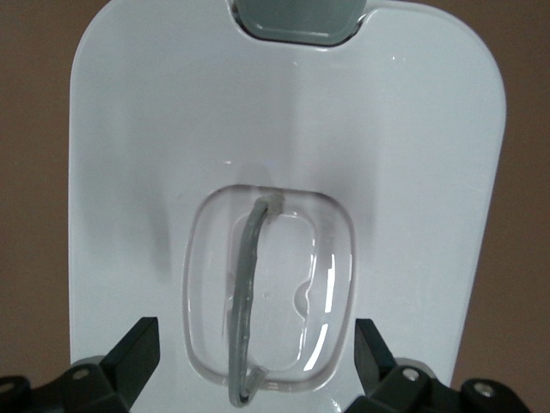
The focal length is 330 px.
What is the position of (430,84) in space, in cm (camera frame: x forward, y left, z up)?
(16.8, -7.7, 6.4)

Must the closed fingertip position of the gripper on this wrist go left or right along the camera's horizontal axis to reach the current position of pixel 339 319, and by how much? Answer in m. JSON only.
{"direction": "right", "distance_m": 0.047}

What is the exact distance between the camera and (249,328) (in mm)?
199

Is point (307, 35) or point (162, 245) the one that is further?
point (162, 245)

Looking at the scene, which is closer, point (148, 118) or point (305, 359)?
point (148, 118)

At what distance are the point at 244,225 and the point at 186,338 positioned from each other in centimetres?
8.0

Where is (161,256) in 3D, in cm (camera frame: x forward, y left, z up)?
(19.3, 6.7, -2.7)

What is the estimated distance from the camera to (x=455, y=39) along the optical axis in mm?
164

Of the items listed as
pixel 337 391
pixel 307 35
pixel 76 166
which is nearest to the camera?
pixel 307 35

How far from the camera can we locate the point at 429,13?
162 millimetres

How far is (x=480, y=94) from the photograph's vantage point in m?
0.170

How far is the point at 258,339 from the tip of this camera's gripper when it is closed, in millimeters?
39

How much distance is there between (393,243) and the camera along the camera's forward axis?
18.7 cm

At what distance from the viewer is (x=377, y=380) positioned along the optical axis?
0.377ft

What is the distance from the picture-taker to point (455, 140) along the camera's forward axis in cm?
17.4

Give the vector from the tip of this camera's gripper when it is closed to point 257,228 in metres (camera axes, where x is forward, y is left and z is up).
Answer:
(0.019, 0.001, 0.052)

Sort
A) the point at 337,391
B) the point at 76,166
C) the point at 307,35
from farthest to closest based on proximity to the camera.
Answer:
the point at 337,391 → the point at 76,166 → the point at 307,35

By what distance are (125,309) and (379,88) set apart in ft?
0.625

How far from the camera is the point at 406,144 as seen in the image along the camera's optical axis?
17.5 centimetres

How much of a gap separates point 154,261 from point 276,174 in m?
0.088

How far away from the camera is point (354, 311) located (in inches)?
7.70

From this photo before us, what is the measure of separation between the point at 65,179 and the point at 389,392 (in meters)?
0.191

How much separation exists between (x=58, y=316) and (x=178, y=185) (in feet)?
0.371

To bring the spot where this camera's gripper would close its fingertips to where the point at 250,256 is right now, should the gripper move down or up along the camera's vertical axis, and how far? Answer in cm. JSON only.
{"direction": "up", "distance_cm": 3.6}

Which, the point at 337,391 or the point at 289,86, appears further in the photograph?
the point at 337,391

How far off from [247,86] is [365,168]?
75 millimetres

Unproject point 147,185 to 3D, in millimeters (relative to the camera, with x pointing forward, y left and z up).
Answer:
(185, 73, 14)
